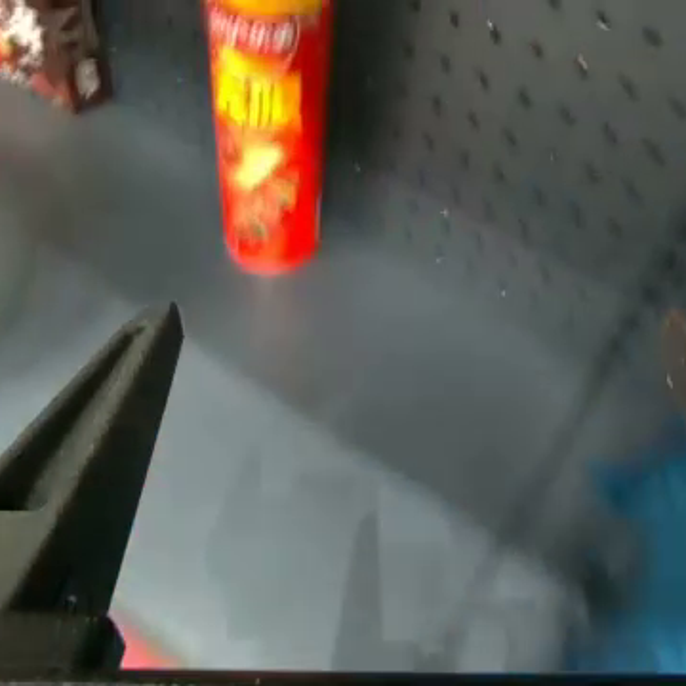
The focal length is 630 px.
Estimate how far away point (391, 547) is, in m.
0.325
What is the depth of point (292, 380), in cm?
38.4
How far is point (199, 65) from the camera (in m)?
0.456
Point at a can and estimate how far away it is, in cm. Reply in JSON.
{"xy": [271, 35], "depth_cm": 30.4}
